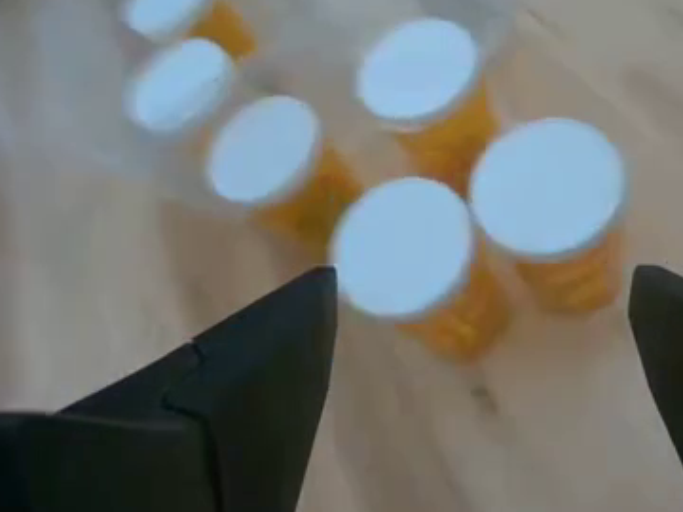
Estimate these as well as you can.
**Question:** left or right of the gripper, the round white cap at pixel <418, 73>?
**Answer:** left

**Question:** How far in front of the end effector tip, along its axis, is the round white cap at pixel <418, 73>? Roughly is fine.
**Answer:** The round white cap at pixel <418, 73> is 121 mm ahead.

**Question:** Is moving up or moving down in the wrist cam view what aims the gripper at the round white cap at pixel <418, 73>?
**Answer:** Needs to go up.

